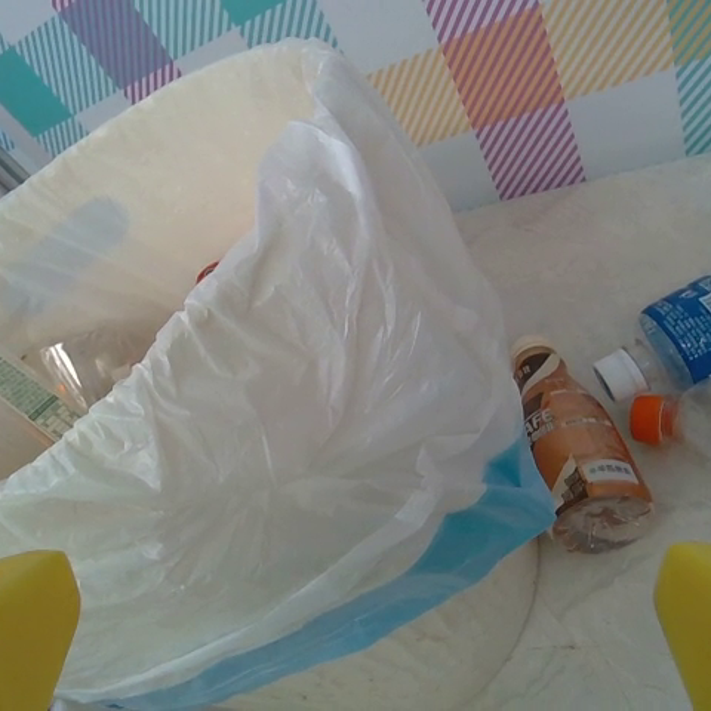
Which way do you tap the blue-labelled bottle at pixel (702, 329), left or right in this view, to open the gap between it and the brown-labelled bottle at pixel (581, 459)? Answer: Right
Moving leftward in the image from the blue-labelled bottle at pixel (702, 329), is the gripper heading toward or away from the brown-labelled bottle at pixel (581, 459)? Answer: Toward
